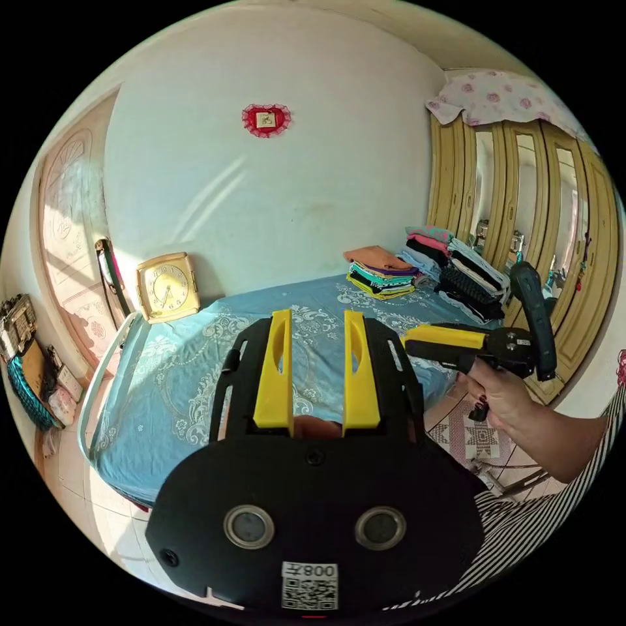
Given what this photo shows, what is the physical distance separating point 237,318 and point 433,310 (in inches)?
57.99

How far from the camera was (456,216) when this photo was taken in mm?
1545

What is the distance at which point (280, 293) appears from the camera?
1.492 meters

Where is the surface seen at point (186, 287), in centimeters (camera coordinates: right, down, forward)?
(-102.1, -24.4, 121.4)

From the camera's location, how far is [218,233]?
1190 mm

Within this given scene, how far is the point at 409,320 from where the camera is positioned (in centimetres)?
116.4

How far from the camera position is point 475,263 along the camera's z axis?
3.500 ft

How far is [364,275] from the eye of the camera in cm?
152.7

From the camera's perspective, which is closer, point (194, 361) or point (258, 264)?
point (194, 361)

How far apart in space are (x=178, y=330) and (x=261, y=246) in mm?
917

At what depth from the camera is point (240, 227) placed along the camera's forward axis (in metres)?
1.241

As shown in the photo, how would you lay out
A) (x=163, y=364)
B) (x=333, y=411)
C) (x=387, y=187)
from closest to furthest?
(x=333, y=411), (x=163, y=364), (x=387, y=187)

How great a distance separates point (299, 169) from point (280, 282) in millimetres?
977

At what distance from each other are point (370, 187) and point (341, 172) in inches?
12.98

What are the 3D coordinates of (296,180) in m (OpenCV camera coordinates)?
(-0.163, -1.096, 1.202)

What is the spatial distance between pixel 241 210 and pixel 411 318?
4.855 ft

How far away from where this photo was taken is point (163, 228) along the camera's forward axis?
984 millimetres

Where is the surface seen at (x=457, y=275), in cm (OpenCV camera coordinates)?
(114.6, -35.4, 121.0)

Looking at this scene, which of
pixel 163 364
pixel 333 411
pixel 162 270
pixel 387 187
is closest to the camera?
pixel 333 411

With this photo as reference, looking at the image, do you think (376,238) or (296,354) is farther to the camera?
(376,238)

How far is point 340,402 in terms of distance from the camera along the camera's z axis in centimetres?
71.7

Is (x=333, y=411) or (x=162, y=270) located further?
(x=162, y=270)

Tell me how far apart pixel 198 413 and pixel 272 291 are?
44.25 inches
